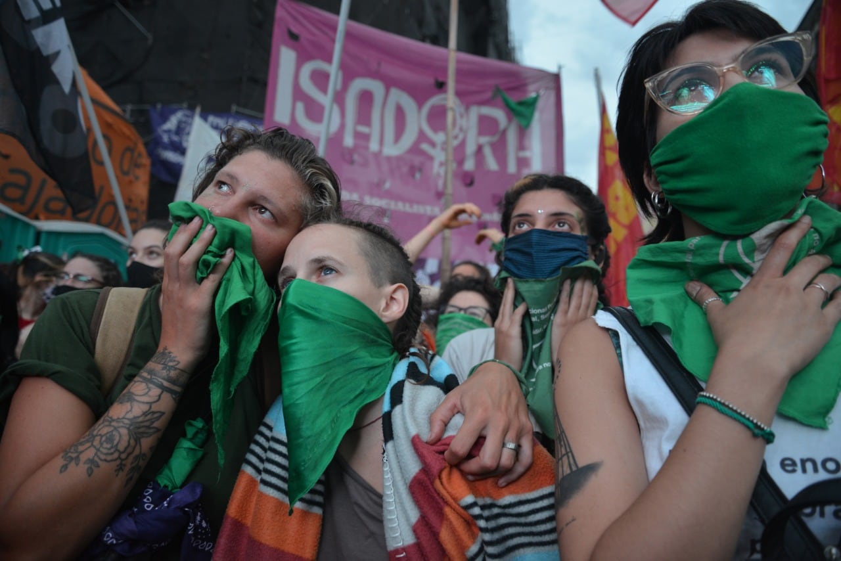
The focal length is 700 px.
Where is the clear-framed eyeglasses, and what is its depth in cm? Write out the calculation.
Position in the image: (750, 65)
Edges: (652, 96), (813, 50)
Size in the image = sqrt((813 - 652)^2 + (96 - 50)^2) = 167 px
Real size ≈ 15.1 cm
Distance = focal length * real size / size in the image = 700 * 15.1 / 167 = 63.3 cm
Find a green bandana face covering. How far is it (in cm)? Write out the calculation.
Position in the image: (230, 307)
Edges: (223, 461), (225, 219)
Size in the image = sqrt((225 - 223)^2 + (461 - 219)^2) = 242 px
Real size ≈ 25.9 cm
Distance = focal length * real size / size in the image = 700 * 25.9 / 242 = 74.9 cm
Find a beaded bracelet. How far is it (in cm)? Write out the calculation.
Position in the image: (736, 416)
Edges: (699, 393), (774, 437)
Size in the image = sqrt((774 - 699)^2 + (437 - 393)^2) = 87 px
Real size ≈ 6.6 cm
Distance = focal length * real size / size in the image = 700 * 6.6 / 87 = 53.1 cm
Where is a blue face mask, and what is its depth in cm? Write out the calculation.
Position in the image: (543, 253)
Edges: (502, 260), (588, 246)
Size in the image = sqrt((588 - 502)^2 + (260 - 246)^2) = 87 px
Real size ≈ 12.7 cm
Distance = focal length * real size / size in the image = 700 * 12.7 / 87 = 102.2 cm
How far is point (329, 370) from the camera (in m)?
0.716
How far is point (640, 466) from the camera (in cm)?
57.6
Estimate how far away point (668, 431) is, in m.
0.574
